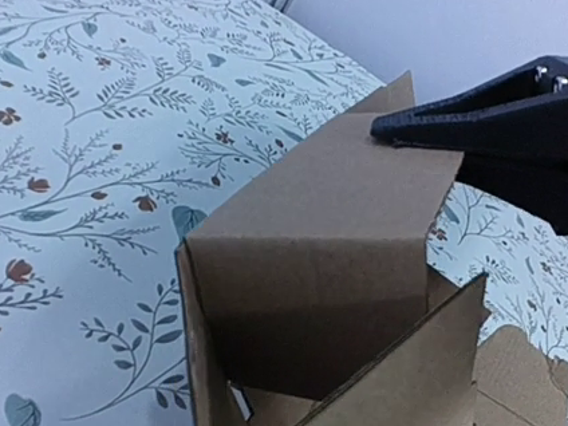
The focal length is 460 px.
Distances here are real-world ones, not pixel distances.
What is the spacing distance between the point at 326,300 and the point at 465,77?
1.950ft

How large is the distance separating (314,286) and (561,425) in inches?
10.18

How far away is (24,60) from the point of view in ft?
0.887

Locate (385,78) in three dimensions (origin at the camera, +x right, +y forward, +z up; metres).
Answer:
(0.151, 0.662, 0.206)

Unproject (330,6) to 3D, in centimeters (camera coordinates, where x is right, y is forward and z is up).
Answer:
(6.9, 67.9, 33.2)

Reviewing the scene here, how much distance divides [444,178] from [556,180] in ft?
0.120

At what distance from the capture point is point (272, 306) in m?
0.101

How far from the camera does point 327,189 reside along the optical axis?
0.367ft

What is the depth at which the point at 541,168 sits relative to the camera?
11.4cm

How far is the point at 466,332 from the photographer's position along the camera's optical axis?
9.6 centimetres

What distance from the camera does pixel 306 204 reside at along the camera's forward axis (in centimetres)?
10.6

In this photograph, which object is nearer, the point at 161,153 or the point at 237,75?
the point at 161,153

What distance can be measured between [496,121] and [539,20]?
21.35 inches

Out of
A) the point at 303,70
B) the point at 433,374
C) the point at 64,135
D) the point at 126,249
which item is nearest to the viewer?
the point at 433,374

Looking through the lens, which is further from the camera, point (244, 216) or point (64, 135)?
point (64, 135)

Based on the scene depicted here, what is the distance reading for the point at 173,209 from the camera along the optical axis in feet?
0.765

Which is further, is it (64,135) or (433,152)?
(64,135)

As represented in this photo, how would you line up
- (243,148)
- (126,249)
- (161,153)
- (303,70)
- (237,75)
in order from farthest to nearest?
(303,70)
(237,75)
(243,148)
(161,153)
(126,249)

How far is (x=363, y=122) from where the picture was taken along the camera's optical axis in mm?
162

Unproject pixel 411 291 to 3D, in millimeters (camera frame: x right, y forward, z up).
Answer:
(25, 87, -15)

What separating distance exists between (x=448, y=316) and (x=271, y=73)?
1.280 feet

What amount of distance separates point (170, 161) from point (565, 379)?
316mm

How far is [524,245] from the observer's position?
424 millimetres
